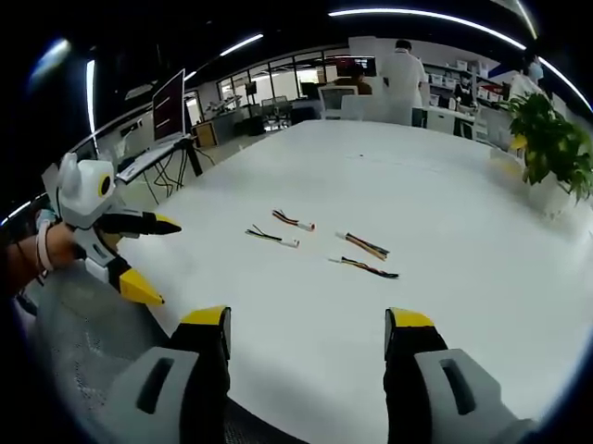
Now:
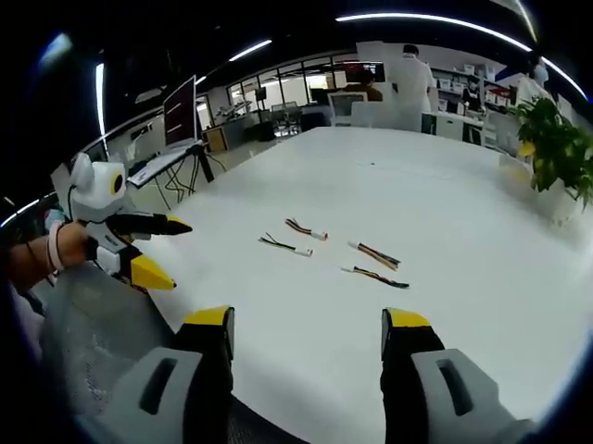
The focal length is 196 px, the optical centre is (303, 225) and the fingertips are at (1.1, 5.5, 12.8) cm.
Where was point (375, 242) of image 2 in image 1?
[363, 233]
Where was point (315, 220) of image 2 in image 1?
[302, 211]
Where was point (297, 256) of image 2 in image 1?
[284, 247]
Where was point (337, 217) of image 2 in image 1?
[325, 208]
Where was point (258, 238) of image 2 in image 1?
[244, 230]
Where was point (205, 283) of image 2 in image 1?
[194, 277]
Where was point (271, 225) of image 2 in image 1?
[258, 217]
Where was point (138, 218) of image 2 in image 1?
[127, 217]
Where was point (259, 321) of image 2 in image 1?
[249, 315]
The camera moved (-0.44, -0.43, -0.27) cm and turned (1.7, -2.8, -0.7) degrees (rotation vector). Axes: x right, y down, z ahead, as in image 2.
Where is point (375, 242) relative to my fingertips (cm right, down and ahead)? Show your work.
Match in image 1: (363, 233)
Lens distortion: small
With the camera's turn undone = (363, 233) rotated by (-1.7, 2.8, 0.7) degrees = (374, 240)
Shift in y = 240 − 242 = -2 px, too small to triangulate
Depth by eye ≈ 28.2 cm
Right of the camera ≈ 10.8 cm
Down from the camera ≈ 2.7 cm
From the fingertips = (right, down, depth) − fingertips = (10.8, 2.7, 28.2) − (1.1, 5.5, 12.8) = (9.7, -2.8, 15.4) cm
Would closing now pinch that exact spot? no
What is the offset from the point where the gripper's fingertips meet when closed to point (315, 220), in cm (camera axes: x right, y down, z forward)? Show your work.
Match in image 1: (302, 211)
Lens distortion: small
With the camera's turn undone = (302, 211) rotated by (-1.7, 2.8, 0.7) degrees = (312, 217)
Shift in x = 312 − 315 = -3 px, too small to triangulate
Depth by eye ≈ 35.0 cm
Right of the camera = (x − centre x) × depth ÷ focal length = (315 − 303) × 35.0 ÷ 196 = 2.1 cm
Down from the camera = (y − centre y) × depth ÷ focal length = (220 − 225) × 35.0 ÷ 196 = -0.9 cm
From the fingertips = (right, down, depth) − fingertips = (2.1, -0.9, 35.0) − (1.1, 5.5, 12.8) = (1.0, -6.4, 22.2) cm
Would closing now pinch that exact spot? no
